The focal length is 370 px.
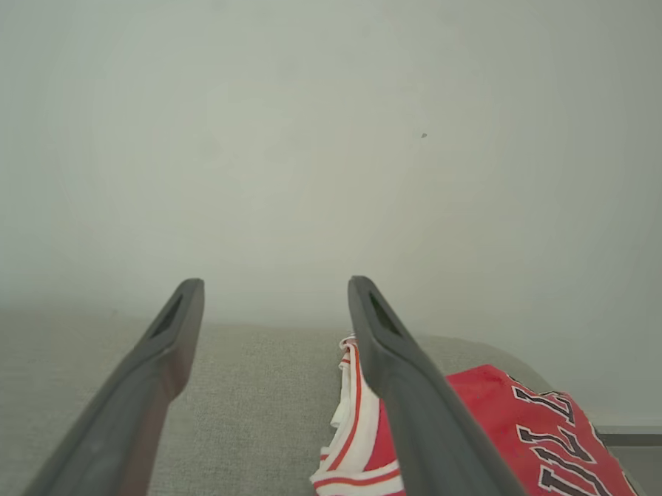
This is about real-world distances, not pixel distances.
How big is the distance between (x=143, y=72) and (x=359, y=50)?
246 mm

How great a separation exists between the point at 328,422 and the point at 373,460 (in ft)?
0.220

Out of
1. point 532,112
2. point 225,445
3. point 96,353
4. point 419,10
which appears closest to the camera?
point 225,445

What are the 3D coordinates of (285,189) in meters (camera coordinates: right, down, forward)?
(-0.059, -0.075, 0.471)

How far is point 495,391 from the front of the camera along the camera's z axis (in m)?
0.286

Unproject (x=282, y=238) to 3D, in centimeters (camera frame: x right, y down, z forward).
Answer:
(-6.7, -1.3, 49.2)

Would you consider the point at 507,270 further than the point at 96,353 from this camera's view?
Yes

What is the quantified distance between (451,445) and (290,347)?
1.025ft

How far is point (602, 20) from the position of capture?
1.467 feet

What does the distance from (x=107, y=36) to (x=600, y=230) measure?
2.189ft

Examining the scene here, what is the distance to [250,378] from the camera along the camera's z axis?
30.6 cm

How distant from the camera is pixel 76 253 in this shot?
0.469m

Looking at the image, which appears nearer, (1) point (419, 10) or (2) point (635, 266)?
(1) point (419, 10)

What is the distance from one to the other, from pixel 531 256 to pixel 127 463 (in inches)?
22.54

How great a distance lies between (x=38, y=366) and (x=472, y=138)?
0.522m

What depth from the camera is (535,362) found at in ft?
1.946

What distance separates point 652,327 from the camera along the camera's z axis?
0.595 meters

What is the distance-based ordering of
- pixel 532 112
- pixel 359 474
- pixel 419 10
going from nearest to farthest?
pixel 359 474 < pixel 419 10 < pixel 532 112

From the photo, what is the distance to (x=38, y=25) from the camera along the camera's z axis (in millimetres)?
381

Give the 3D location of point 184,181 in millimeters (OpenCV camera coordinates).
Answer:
(-187, -86, 454)

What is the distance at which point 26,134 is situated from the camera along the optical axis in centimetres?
41.4

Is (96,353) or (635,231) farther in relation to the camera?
(635,231)

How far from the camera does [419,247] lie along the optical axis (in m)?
0.516
